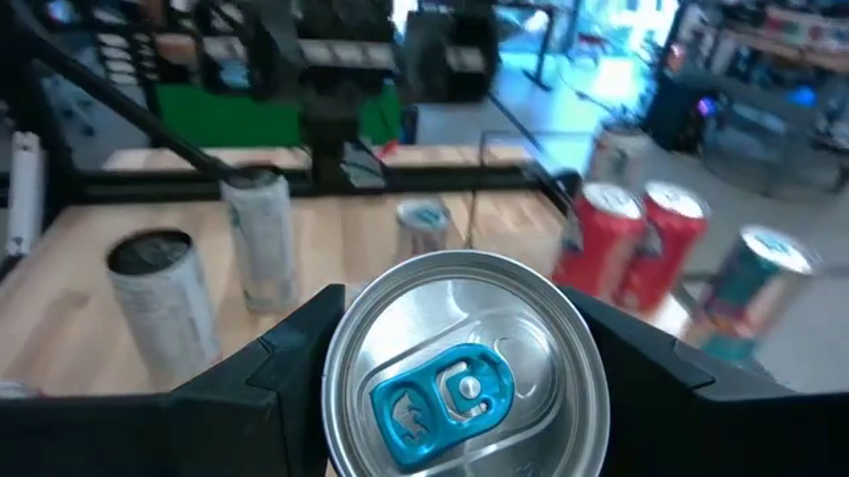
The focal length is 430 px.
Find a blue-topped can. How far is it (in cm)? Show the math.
Position in the image: (464, 384)
Edges: (325, 363), (601, 363)
Size in the image = 601 - 325 = 276 px
Physical size ≈ 4.9 cm
Distance = focal length * physical size / size in the image = 430 * 4.9 / 276 = 7.6 cm
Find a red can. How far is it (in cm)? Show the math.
Position in the image: (605, 227)
Edges: (567, 228), (633, 250)
Size in the image = sqrt((633 - 567)^2 + (250 - 228)^2) = 70 px
Physical size ≈ 5.9 cm
Distance = focal length * physical size / size in the image = 430 * 5.9 / 70 = 36.2 cm
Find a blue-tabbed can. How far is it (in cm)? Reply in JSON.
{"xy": [767, 270], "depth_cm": 31.1}
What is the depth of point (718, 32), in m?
3.13
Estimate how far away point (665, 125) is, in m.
3.29
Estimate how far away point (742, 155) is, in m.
3.17
